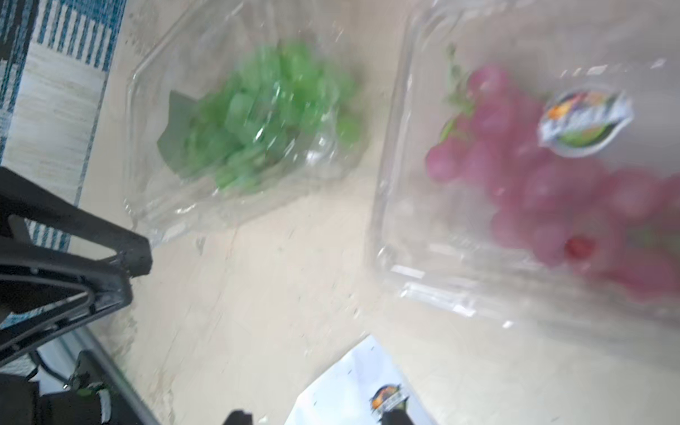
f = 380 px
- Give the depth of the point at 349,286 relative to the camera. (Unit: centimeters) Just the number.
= 26.0
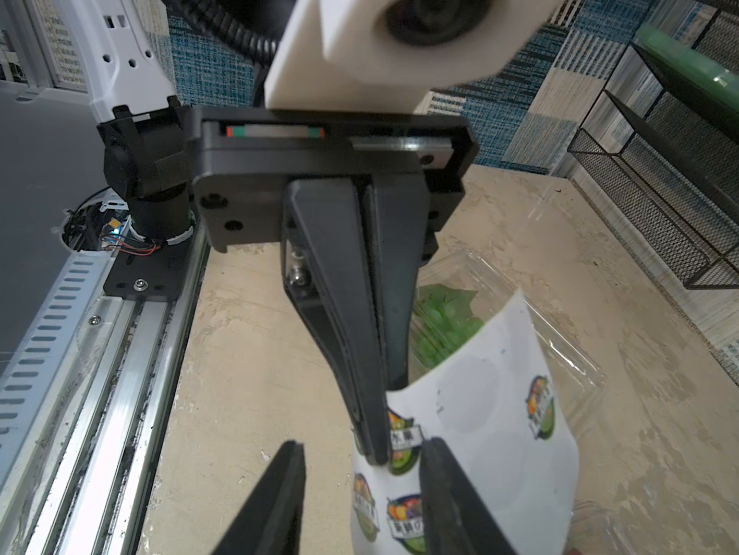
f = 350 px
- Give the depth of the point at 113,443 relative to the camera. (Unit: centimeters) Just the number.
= 28.9
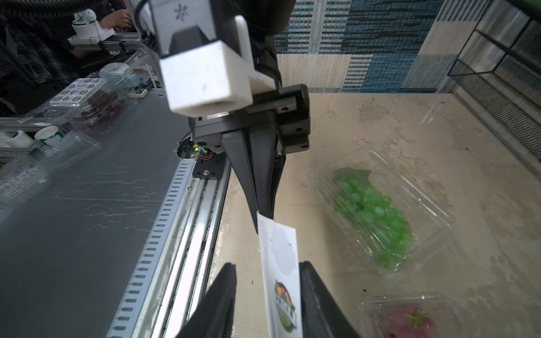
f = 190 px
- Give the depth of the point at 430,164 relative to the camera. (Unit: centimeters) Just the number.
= 46.7
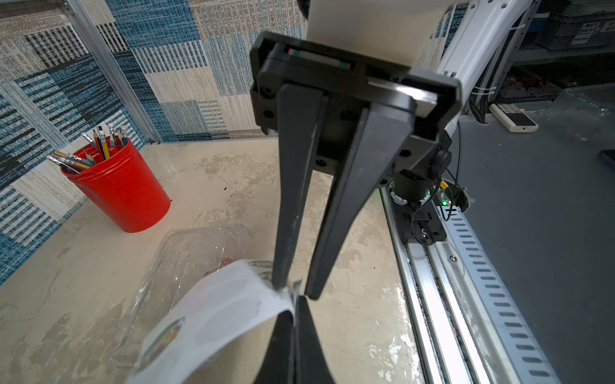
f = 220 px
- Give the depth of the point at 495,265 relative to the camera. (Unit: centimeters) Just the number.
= 31.8
